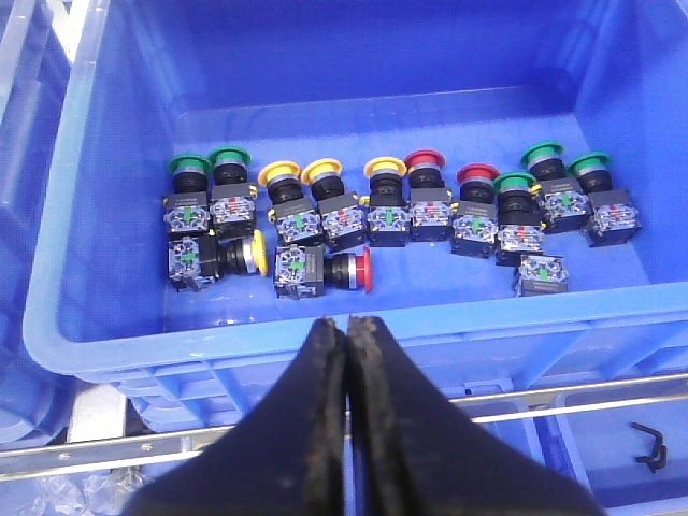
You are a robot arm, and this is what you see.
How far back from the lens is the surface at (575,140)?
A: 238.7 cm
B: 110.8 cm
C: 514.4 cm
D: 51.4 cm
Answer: D
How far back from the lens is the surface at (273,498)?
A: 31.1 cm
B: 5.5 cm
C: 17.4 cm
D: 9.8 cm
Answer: B
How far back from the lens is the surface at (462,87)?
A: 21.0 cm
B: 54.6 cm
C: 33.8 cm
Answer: B
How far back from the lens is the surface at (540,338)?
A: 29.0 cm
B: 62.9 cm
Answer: A
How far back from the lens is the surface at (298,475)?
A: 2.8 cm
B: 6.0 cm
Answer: B
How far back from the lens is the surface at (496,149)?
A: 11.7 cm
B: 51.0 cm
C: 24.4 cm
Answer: B
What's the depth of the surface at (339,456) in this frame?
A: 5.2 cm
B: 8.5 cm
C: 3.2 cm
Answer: B
